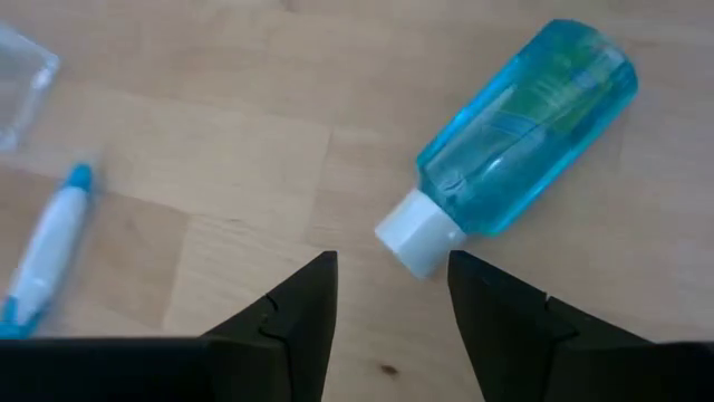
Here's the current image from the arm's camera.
After a 3 cm push forward along its pointing axis, is the end effector still shy of the blue bottle at (524, 145)? (yes/no) -> no
For a straight-on approach to the blue bottle at (524, 145), what lateral and vertical repositioning does the gripper need first (cm)? -> Move 4.0 cm to the right and 3.4 cm up to align with the blue bottle at (524, 145).
